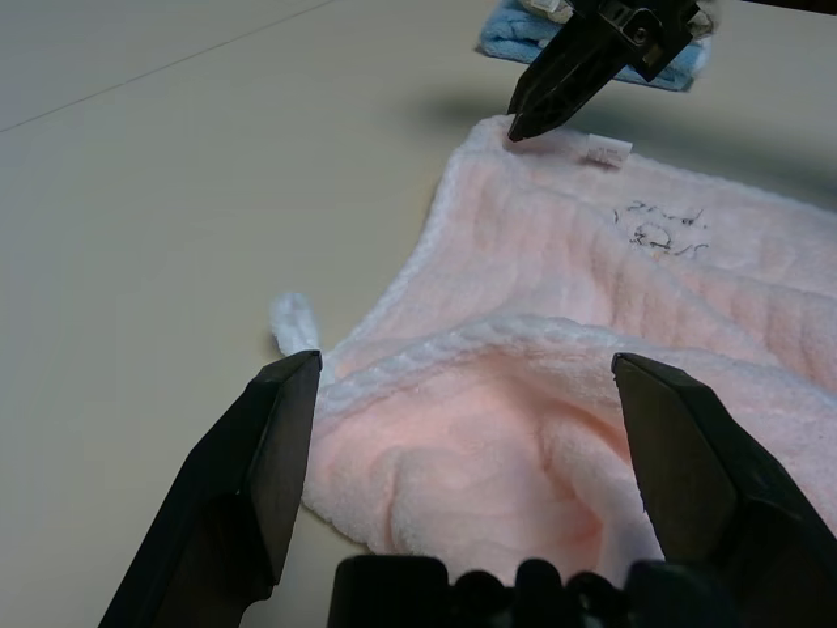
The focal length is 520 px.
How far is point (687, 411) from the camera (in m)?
0.09
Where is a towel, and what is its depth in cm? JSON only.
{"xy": [468, 444], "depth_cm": 17.2}
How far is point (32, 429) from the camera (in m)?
0.18
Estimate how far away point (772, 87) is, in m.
0.40
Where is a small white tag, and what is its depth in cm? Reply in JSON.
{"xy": [608, 151], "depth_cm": 30.0}
